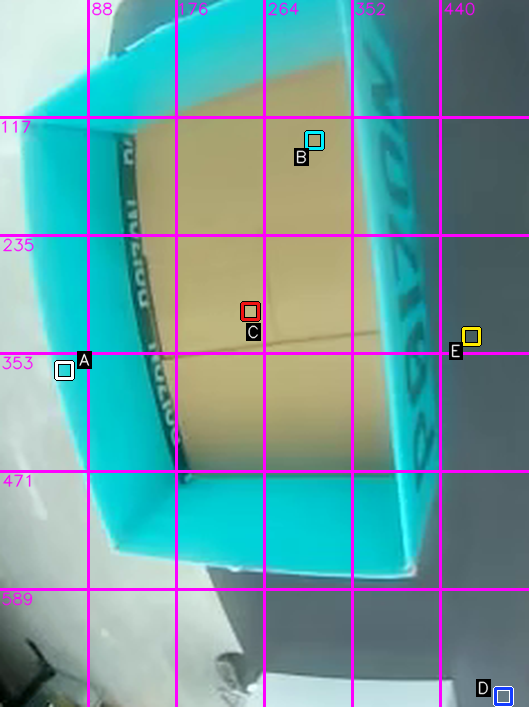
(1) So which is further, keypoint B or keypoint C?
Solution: keypoint C
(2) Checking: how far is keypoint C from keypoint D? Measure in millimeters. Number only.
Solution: 582
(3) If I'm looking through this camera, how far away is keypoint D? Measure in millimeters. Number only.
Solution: 449
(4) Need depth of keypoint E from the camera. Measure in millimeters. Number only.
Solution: 379
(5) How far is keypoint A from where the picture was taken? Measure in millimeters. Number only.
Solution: 387
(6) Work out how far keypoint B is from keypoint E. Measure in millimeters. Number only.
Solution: 222
